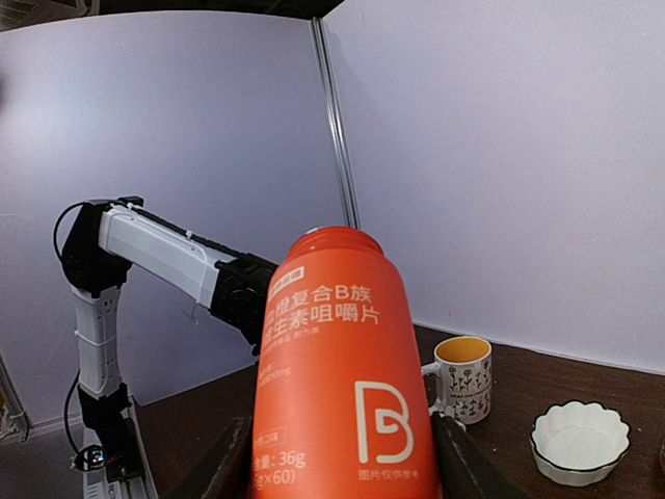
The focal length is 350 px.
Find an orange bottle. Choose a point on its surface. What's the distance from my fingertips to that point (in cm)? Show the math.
Where the fingertips would meet: at (343, 436), depth ≈ 9.2 cm
Orange bottle: at (343, 431), depth ≈ 7.1 cm
Ahead = object depth - fingertip depth = 7.1 - 9.2 = -2.1 cm
Right of the fingertips ≈ 0.0 cm
Down from the fingertips ≈ -1.3 cm
Total distance = √(ahead² + right² + down²) = √((-2.1)² + 0.0² + (-1.3)²) = 2.5 cm
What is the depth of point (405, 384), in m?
0.087
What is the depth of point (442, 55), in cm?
68.3
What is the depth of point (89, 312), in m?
0.410
